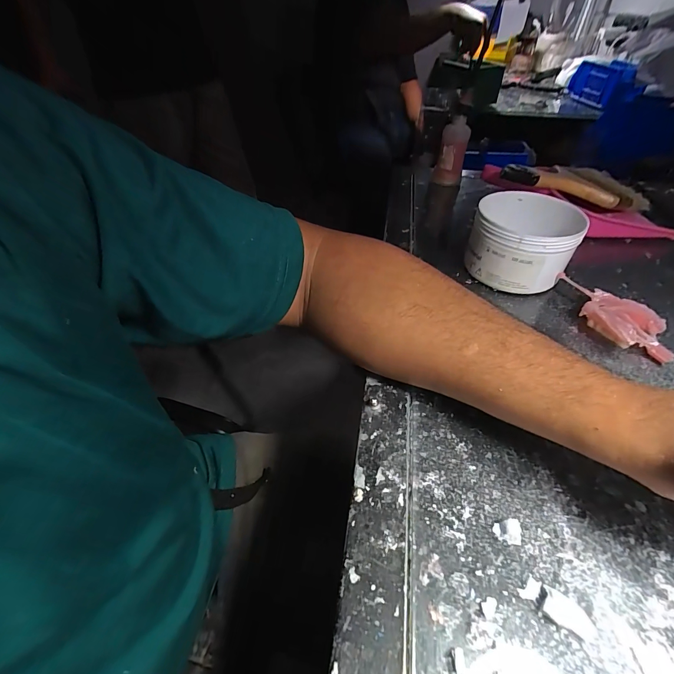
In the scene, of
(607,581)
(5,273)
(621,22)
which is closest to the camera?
(5,273)

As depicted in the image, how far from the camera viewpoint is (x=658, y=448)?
149 millimetres

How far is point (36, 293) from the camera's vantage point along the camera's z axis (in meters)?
0.153

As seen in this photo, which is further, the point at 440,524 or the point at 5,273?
the point at 440,524

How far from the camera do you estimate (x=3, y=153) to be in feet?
0.443

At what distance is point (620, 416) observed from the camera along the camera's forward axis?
16.1 cm

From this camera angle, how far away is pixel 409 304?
0.220 m

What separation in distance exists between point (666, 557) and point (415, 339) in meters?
0.166

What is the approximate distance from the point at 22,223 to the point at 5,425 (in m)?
0.083

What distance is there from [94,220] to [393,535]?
21.8 centimetres

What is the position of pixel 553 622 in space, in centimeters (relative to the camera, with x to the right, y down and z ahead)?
(9.7, 12.8, 15.6)

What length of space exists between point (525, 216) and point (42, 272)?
40.2 centimetres

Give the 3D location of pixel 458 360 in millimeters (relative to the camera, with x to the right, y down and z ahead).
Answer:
(71, 13, 202)

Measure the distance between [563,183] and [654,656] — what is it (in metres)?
0.419

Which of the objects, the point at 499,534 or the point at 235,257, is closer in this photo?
the point at 499,534

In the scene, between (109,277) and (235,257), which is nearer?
(109,277)

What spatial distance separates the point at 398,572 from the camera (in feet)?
0.570

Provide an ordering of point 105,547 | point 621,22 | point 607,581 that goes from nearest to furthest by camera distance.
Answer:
point 607,581, point 105,547, point 621,22

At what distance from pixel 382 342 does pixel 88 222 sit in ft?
0.552

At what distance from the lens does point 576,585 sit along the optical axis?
0.550 ft

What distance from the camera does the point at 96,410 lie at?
0.617 ft

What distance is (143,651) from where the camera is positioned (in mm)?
222

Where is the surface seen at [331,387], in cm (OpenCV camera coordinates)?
(-1.7, 17.1, 117.0)
